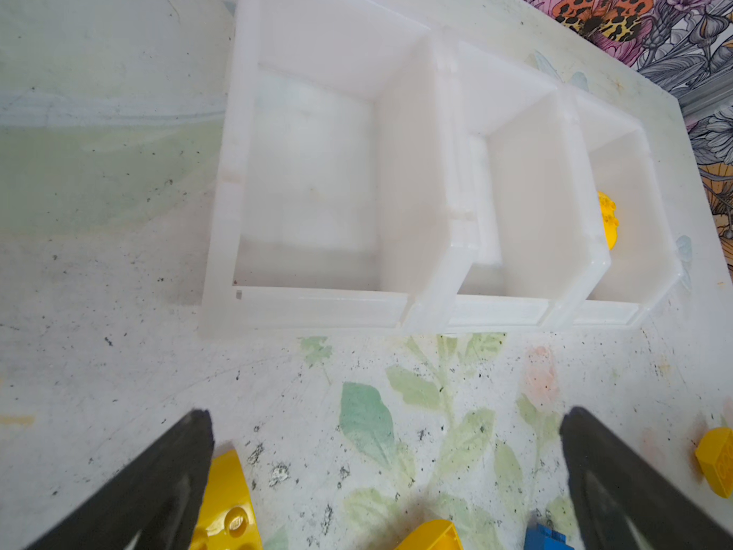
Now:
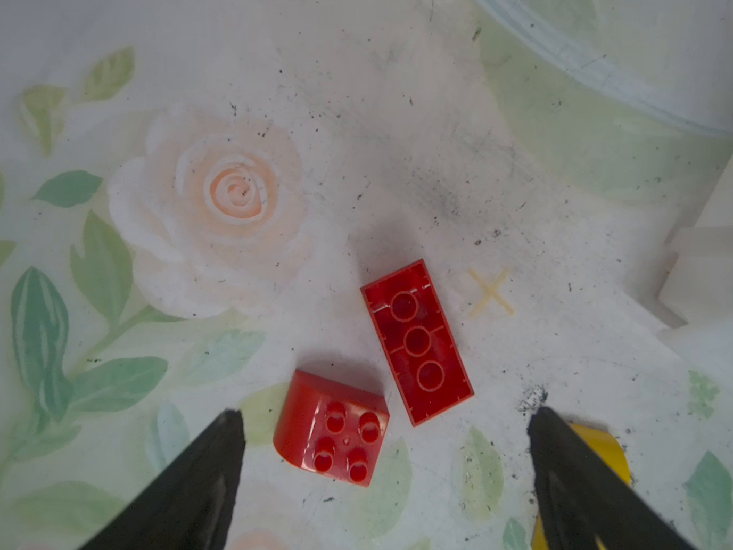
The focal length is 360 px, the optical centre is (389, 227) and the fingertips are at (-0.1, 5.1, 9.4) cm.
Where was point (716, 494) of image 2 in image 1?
[370, 411]
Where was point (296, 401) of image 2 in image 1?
out of view
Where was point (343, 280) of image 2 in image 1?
out of view
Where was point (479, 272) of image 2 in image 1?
out of view
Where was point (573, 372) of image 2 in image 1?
[159, 422]
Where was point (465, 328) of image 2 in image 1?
out of view
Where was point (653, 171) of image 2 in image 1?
[159, 176]
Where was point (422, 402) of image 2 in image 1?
out of view
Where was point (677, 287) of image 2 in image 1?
[219, 269]
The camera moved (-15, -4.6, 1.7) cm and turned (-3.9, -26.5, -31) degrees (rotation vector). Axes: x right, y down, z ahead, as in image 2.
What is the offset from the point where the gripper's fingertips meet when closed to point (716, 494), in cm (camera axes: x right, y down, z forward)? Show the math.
Match in image 1: (370, 411)
Lens distortion: small
Corrected for the turn = (370, 411) rotated by (3.9, 26.5, 31) degrees = (445, 394)
Parallax in x = 445 − 716 = -271 px
Pixels from centre = 445 − 389 = 56 px
Depth = (focal length × move right − pixels from centre × move ahead) / parallax = (360 × (-15) − 56 × 1.7) / (-271) = (-5400 − 95.2) / (-271) = -5495.2 / (-271) = 20.3 cm
Right of the camera ≈ 18.5 cm
Down from the camera ≈ 14.1 cm
From the fingertips = (right, down, depth) − fingertips = (18.5, 14.1, 20.3) − (-0.1, 5.1, 9.4) = (18.6, 9.0, 10.9) cm
Between the fingers? no
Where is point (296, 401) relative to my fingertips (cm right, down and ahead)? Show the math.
Match in image 1: out of view, so can't triangulate
Estimated depth ≈ 16.6 cm
Right of the camera ≈ -4.3 cm
Down from the camera ≈ 7.5 cm
From the fingertips = (right, down, depth) − fingertips = (-4.3, 7.5, 16.6) − (-0.1, 5.1, 9.4) = (-4.2, 2.4, 7.2) cm
Between the fingers? no
